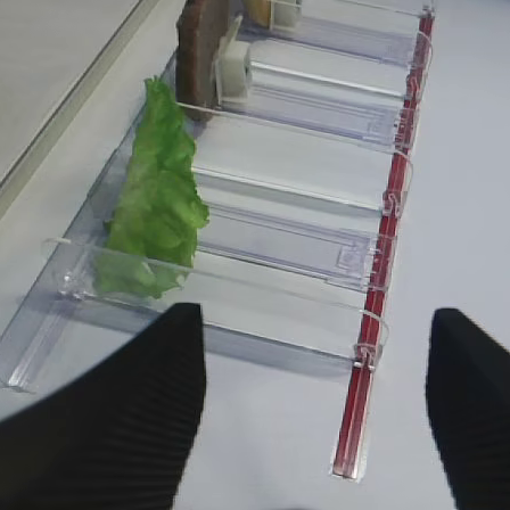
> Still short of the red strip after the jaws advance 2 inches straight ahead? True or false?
True.
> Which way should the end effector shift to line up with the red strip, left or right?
right
